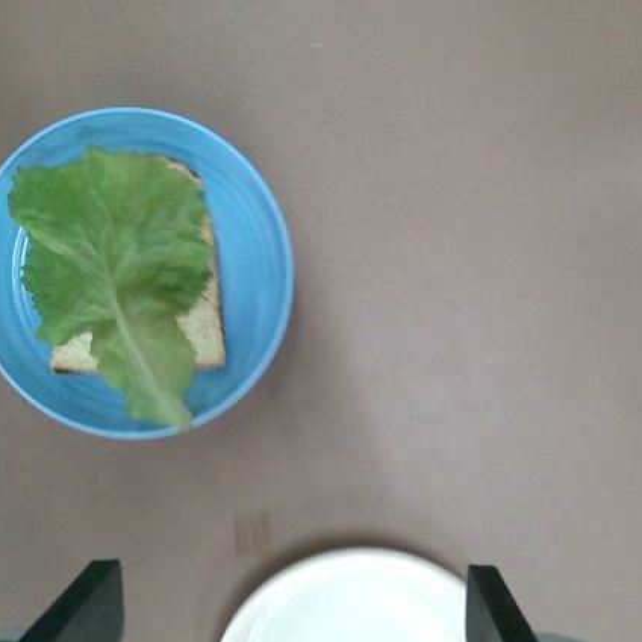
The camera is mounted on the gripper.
[request] In the photo, is the ruffled green lettuce leaf further right or further left than the blue plate at [256, 258]?
[reply] left
[request] Can you say whether moving the gripper left would take it toward the tan bread slice?
[reply] Yes
[request] As seen in this image, should the gripper go down or up to get clear of the ruffled green lettuce leaf?
[reply] down
